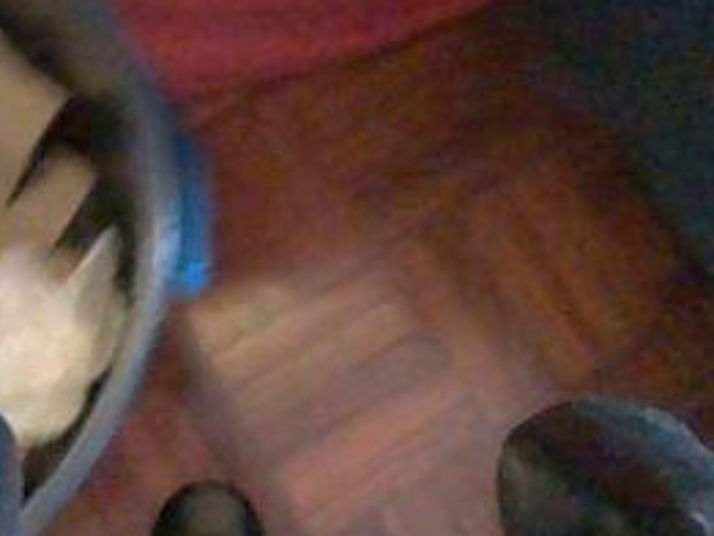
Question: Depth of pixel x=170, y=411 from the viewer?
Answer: About 62.9cm.

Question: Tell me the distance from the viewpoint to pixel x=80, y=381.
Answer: About 43.7cm.

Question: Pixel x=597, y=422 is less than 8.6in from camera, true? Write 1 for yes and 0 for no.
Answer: 1

